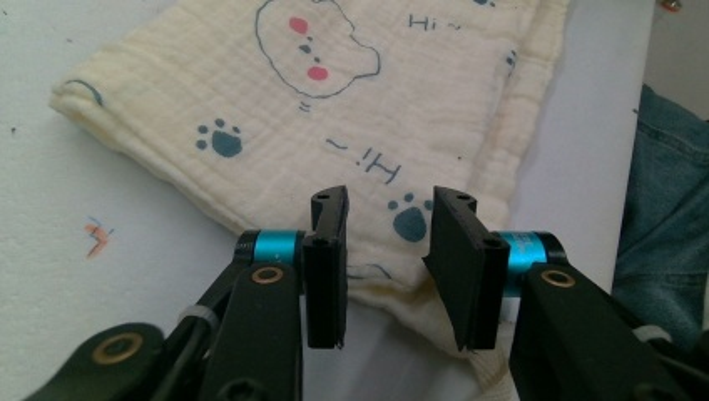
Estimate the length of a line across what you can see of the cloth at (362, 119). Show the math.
Actual size ≈ 15.1 cm
Edges: (136, 30), (515, 179)
Apparent size = sqrt((515 - 136)^2 + (179 - 30)^2) = 407 px
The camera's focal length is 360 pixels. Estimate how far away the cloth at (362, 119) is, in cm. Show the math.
Distance from the camera = focal length * actual size / apparent size = 360 * 15.1 / 407 = 13.4 cm
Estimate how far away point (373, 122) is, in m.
0.137
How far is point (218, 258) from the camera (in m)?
0.110
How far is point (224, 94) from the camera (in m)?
0.126
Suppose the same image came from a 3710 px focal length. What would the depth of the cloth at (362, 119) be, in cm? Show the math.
Distance from the camera = focal length * actual size / apparent size = 3710 * 15.1 / 407 = 137.6 cm
